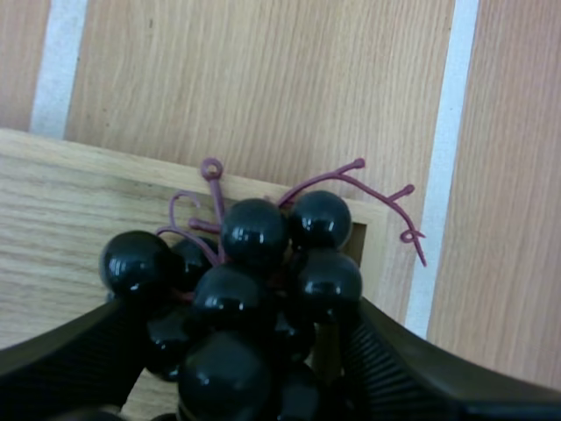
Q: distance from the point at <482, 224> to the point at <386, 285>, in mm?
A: 55 mm
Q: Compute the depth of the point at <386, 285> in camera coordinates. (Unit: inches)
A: 5.9 in
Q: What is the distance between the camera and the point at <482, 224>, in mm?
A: 158 mm
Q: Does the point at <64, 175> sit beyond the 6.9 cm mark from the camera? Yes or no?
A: yes
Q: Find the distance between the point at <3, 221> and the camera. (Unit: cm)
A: 11.7 cm
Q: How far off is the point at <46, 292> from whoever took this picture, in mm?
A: 120 mm
